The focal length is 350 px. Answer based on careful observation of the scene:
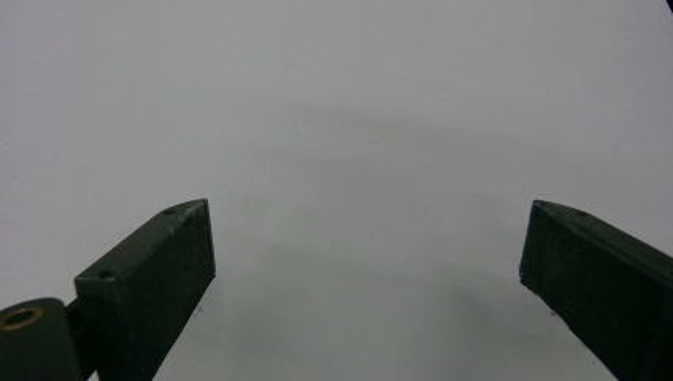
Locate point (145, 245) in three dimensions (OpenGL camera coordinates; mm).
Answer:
(-36, -11, -65)

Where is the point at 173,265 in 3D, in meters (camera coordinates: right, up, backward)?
(-0.034, -0.016, -0.071)

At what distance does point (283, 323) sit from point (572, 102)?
16.0cm

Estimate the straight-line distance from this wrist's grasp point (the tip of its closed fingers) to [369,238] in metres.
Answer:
0.013

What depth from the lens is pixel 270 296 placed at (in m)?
0.108

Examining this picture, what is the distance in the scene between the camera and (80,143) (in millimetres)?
138

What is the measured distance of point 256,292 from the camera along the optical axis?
0.108m

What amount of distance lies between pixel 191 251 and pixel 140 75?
0.400 ft

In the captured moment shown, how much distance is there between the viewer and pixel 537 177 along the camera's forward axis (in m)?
0.136

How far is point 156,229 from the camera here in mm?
71

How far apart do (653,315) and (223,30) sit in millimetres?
197

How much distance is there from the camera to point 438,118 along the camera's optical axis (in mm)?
151

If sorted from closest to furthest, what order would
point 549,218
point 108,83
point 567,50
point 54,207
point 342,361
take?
point 549,218, point 342,361, point 54,207, point 108,83, point 567,50

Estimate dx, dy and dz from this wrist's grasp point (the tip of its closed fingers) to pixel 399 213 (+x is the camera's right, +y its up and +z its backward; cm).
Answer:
(1.4, -0.2, -1.3)

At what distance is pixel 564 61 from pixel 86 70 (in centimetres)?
23.6

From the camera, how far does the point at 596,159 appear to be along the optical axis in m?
0.141

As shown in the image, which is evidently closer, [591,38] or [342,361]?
[342,361]

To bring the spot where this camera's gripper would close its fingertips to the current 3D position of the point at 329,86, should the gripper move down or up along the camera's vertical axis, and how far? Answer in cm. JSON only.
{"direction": "up", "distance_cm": 5.5}

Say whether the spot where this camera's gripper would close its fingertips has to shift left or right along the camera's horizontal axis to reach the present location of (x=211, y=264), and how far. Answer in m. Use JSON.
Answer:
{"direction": "left", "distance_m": 0.046}

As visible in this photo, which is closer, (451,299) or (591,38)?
(451,299)

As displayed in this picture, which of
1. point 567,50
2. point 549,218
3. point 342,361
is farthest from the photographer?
point 567,50

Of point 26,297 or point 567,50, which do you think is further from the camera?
point 567,50

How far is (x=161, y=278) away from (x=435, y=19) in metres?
0.191

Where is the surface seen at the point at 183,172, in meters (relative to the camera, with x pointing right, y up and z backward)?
(-0.058, 0.007, -0.132)

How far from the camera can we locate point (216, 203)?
125 millimetres

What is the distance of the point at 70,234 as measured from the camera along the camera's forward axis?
117mm

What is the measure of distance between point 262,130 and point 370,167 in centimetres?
4.8
